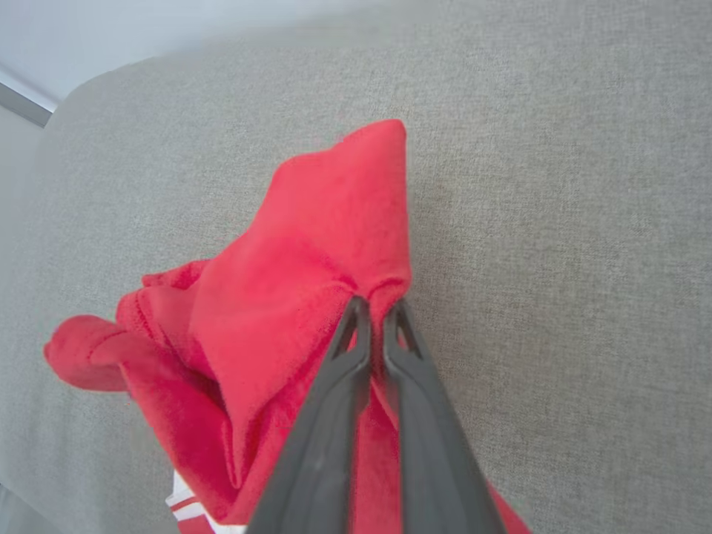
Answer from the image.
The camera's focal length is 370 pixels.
How far off is pixel (x=80, y=170) from whoever took this picture? No need to be exact.
Answer:
0.39 metres or so.
How far off is pixel (x=606, y=420) from whoever took this picture? No need to be exact.
Answer:
0.14 metres or so.
How far off is pixel (x=494, y=71) from whoever took this picture? No need to be exact.
Answer:
0.21 metres or so.
How far off is pixel (x=705, y=413) from whoever took this picture? No need to be exact.
Answer:
0.12 metres or so.
